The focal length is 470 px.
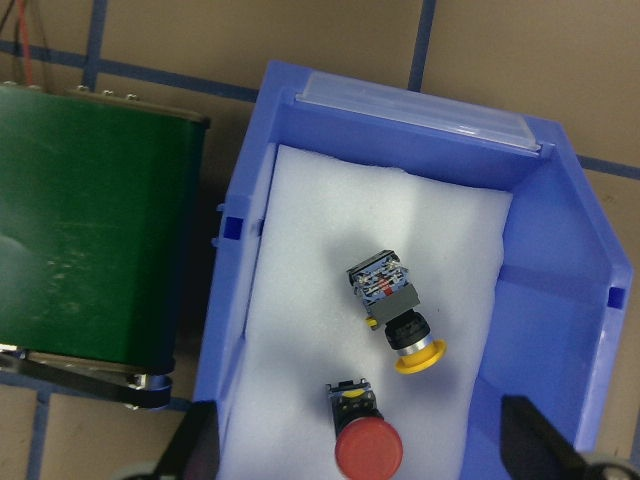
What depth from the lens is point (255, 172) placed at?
0.22 meters

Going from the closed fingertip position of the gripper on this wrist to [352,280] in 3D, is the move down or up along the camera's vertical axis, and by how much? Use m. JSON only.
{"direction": "up", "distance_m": 0.031}

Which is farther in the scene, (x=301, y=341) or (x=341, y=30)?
(x=341, y=30)

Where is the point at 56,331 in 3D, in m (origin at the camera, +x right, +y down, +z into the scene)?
(-0.156, 0.054, 0.273)

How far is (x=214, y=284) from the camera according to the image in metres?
0.21

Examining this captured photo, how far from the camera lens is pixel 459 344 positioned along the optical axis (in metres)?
0.34

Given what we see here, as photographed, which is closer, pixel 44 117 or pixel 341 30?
pixel 44 117

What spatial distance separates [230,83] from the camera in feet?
1.13

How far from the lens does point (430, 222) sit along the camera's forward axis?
330 millimetres

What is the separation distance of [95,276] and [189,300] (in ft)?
0.28

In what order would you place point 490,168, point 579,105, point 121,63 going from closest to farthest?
point 490,168 → point 121,63 → point 579,105

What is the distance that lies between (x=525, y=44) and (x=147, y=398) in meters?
0.37

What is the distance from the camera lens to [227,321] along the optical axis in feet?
0.70

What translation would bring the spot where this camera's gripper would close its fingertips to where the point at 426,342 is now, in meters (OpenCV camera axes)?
(0.056, 0.009, 0.143)

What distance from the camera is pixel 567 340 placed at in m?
0.25

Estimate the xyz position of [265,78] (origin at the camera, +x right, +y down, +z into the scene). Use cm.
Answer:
(-3.4, -9.8, 28.3)

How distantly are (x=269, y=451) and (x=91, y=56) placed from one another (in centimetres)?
30.9

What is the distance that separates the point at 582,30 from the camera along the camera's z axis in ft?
1.19

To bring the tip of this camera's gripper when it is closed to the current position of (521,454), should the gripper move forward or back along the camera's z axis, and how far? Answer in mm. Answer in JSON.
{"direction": "back", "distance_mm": 30}

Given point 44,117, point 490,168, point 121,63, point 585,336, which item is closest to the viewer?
point 585,336

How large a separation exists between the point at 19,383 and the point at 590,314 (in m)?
0.38

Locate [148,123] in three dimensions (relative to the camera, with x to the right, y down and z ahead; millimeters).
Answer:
(-101, -68, 271)

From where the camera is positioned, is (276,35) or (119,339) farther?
(276,35)

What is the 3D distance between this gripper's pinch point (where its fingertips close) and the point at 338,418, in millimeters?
140

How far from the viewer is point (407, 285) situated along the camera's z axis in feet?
0.98

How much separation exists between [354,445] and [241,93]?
0.823 ft

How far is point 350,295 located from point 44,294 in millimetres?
191
